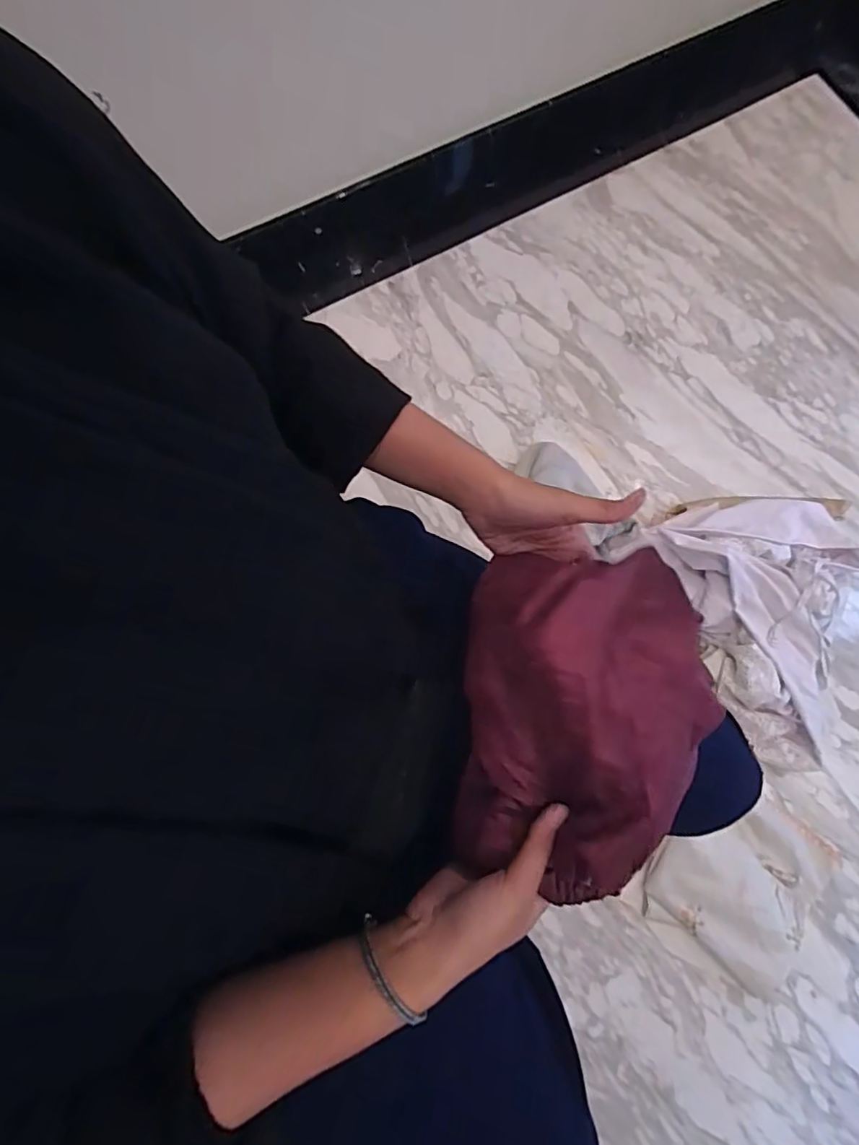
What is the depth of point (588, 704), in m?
0.340
